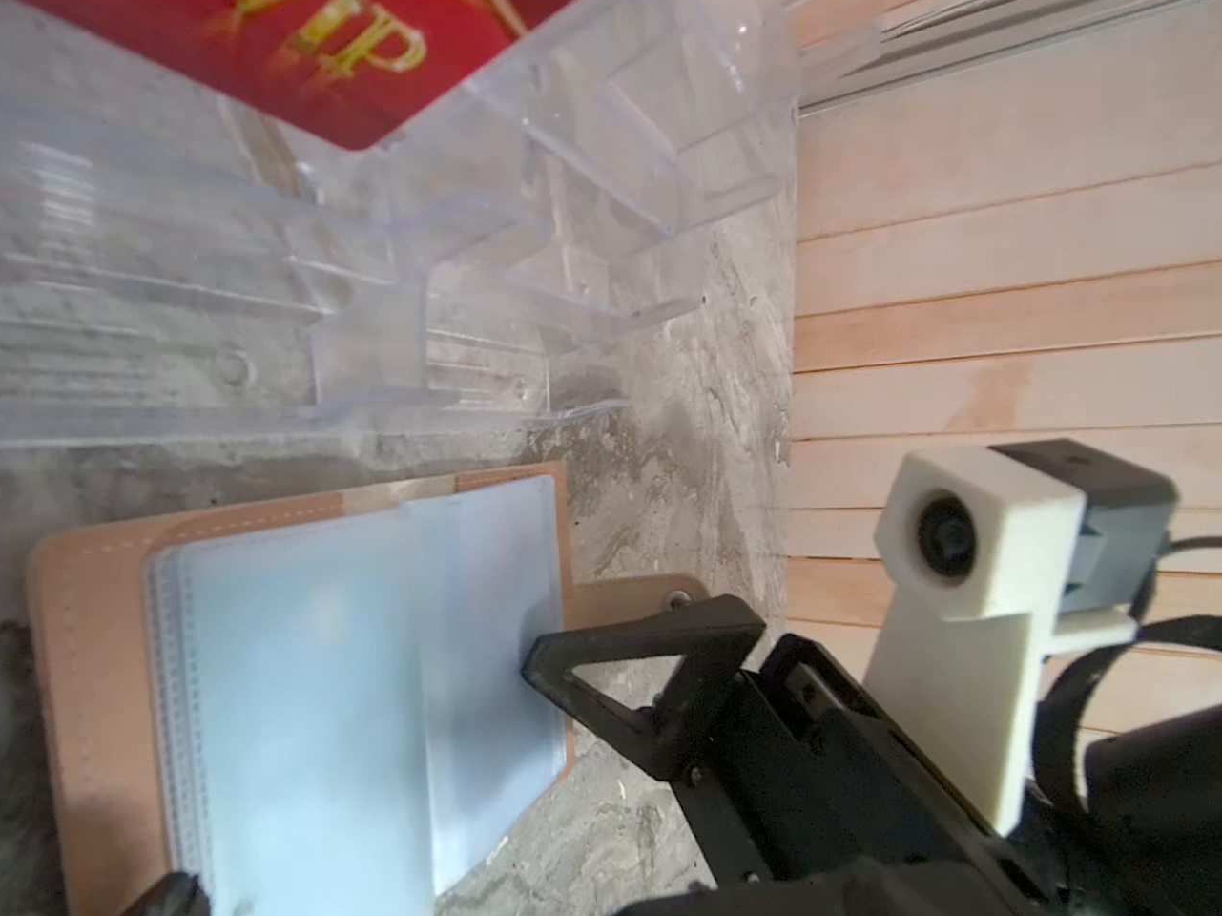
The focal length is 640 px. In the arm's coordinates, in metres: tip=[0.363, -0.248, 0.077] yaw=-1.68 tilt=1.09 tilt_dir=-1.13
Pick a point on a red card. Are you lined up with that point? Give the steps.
Red card: pixel (336, 31)
Going straight down, the gripper lands at: (280, 813)
Offset right in the picture ≈ -0.025 m, after correcting for the viewing angle (in raw pixels, the point is right of the landing spot)
Offset up in the picture ≈ 0.110 m
Picture right, in the arm's axes = (cos(yaw), sin(yaw)) = (cos(-1.68), sin(-1.68)) = (-0.109, -0.994)
Picture up, in the arm's axes = (-sin(yaw), cos(yaw)) = (0.994, -0.109)
Move = offset right * picture right + offset up * picture up = -0.025 * (-0.109, -0.994) + 0.110 * (0.994, -0.109) = (0.112, 0.013) m
Target = tip + move = (0.363, -0.248) + (0.112, 0.013) = (0.475, -0.235) m
Distance to move = sqrt(0.112^2 + 0.013^2) = 0.113 m
Lined up (within 0.02 m)? 0.113 >= 0.02, so no
